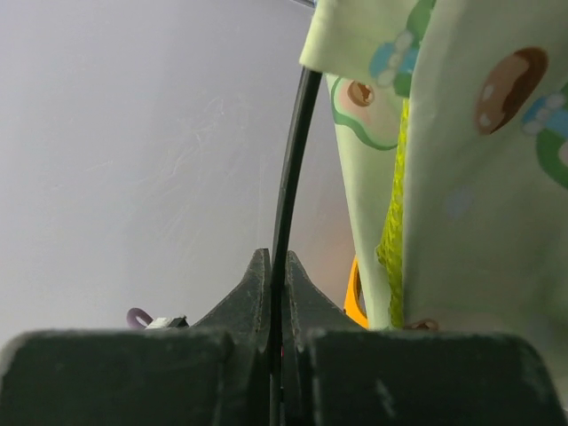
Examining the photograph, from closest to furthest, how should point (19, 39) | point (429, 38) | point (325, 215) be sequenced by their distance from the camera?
point (429, 38) < point (19, 39) < point (325, 215)

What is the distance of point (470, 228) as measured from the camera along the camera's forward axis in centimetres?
11.8

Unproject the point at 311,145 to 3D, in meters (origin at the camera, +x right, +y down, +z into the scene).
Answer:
(0.045, -0.112, 0.630)

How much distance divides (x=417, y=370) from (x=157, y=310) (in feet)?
2.067

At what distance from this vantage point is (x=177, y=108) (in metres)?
0.569

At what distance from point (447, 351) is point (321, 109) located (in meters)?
0.620

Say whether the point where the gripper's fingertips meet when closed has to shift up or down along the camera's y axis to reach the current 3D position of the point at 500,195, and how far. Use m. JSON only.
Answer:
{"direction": "up", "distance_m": 0.023}

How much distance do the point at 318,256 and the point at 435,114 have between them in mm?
580

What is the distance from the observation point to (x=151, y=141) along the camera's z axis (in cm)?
56.6

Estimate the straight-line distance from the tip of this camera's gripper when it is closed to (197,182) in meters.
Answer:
0.468

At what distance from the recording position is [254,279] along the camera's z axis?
0.362ft

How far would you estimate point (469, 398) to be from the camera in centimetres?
3.1

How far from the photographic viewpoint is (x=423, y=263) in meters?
0.118

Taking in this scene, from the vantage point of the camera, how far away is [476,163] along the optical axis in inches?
4.32

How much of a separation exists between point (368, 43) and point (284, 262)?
6.8cm

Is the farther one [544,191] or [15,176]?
[15,176]

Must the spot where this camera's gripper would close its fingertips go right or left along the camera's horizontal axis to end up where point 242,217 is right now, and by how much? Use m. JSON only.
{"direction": "left", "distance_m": 0.064}

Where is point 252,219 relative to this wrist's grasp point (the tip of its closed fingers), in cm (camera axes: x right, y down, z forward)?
(-4.9, -0.7, 47.7)

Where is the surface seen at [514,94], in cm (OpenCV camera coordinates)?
(6.3, -3.2, 10.4)

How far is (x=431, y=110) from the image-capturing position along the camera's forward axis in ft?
0.315

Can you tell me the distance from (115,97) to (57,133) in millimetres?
95

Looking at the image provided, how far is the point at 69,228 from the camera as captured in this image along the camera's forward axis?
0.554m

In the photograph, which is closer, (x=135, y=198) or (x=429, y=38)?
(x=429, y=38)

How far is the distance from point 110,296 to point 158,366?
621 mm

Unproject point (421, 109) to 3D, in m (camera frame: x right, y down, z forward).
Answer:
(0.034, -0.026, 0.096)

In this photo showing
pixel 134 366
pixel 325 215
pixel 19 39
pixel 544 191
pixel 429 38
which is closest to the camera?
pixel 134 366

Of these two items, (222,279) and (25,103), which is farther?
(222,279)
